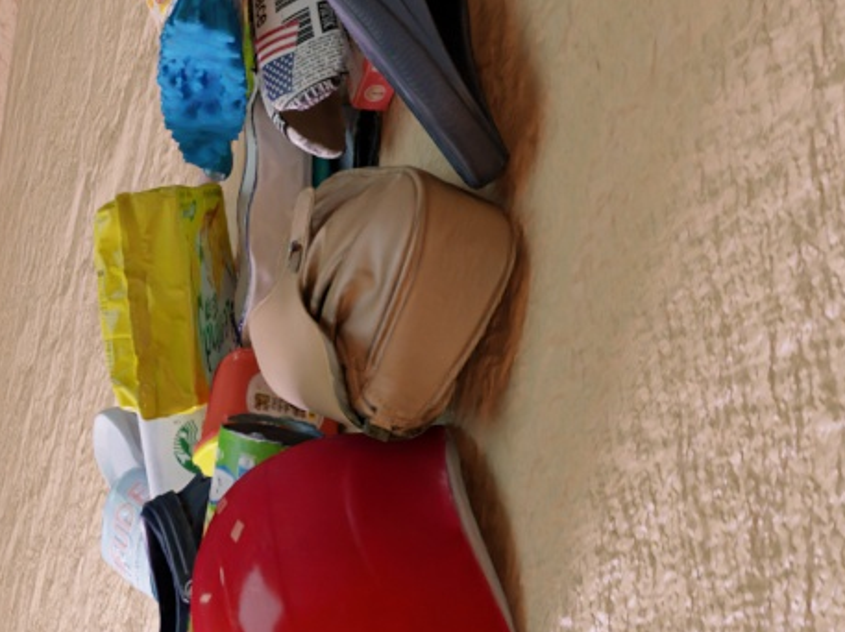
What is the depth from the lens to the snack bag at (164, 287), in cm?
124.0
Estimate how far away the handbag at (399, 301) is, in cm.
94.2
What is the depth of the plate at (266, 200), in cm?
119.4
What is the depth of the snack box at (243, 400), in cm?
113.6
